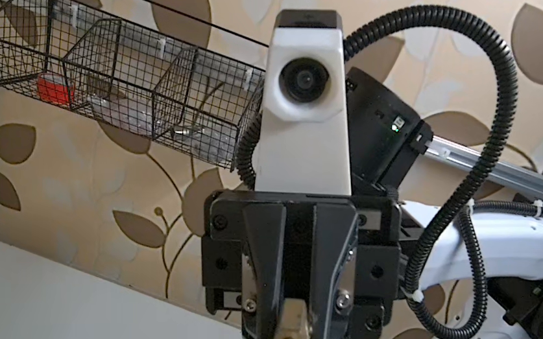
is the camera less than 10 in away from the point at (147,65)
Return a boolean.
False
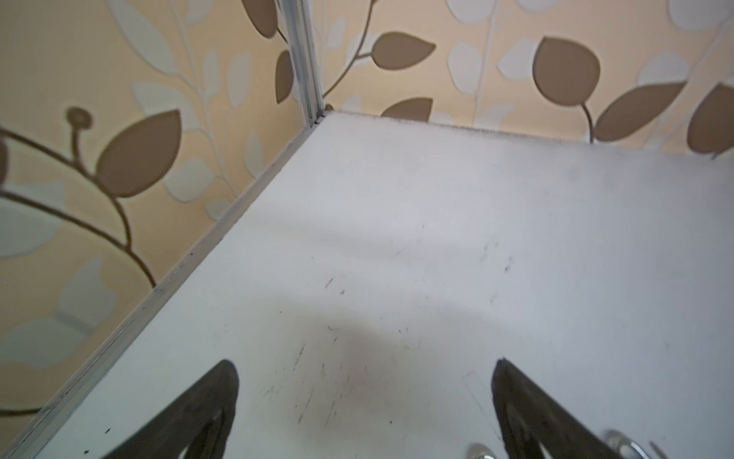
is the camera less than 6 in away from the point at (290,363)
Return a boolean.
False
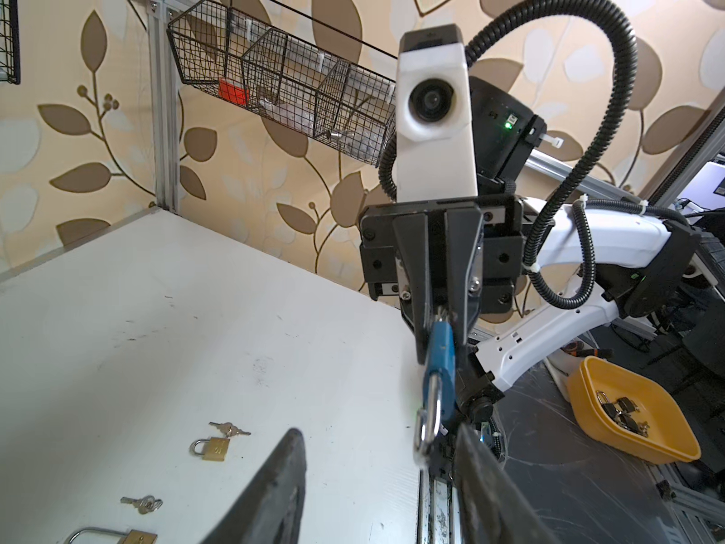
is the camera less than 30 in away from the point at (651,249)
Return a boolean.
True
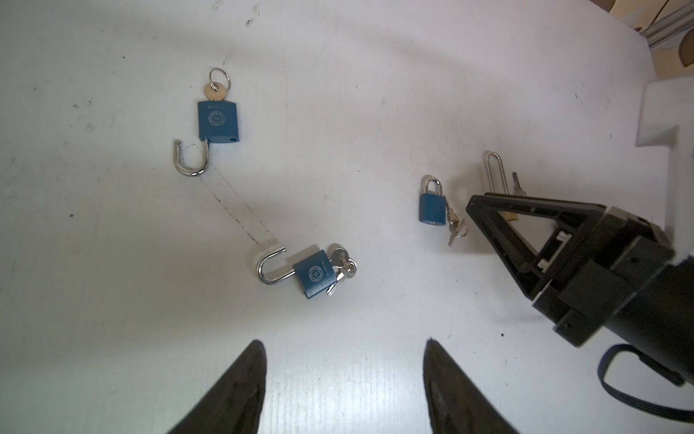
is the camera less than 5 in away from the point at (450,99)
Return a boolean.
False
